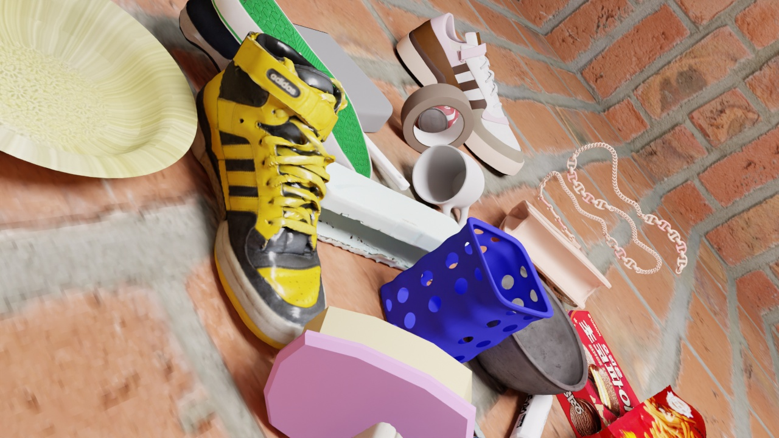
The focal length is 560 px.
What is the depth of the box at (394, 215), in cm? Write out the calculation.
Edges: (327, 168), (459, 230)
Physical size parallel to the image plane: about 14.2 cm
Size in pixels = sqrt((459 - 327)^2 + (230 - 168)^2) = 146 px
Distance from the camera = focal length * physical size / size in pixels = 560 * 14.2 / 146 = 54.5 cm
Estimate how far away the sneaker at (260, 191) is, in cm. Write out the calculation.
Edges: (278, 39), (246, 326)
Physical size parallel to the image plane: about 21.1 cm
Size in pixels = sqrt((278 - 246)^2 + (326 - 39)^2) = 289 px
Distance from the camera = focal length * physical size / size in pixels = 560 * 21.1 / 289 = 40.9 cm
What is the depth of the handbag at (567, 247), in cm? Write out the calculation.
Edges: (576, 149), (680, 273)
Physical size parallel to the image plane: about 22.2 cm
Size in pixels = sqrt((680 - 576)^2 + (273 - 149)^2) = 162 px
Distance from the camera = focal length * physical size / size in pixels = 560 * 22.2 / 162 = 76.7 cm
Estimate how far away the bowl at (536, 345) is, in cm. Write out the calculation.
Edges: (559, 300), (492, 377)
Physical size parallel to the image plane: about 10.5 cm
Size in pixels = sqrt((559 - 492)^2 + (377 - 300)^2) = 102 px
Distance from the camera = focal length * physical size / size in pixels = 560 * 10.5 / 102 = 57.6 cm
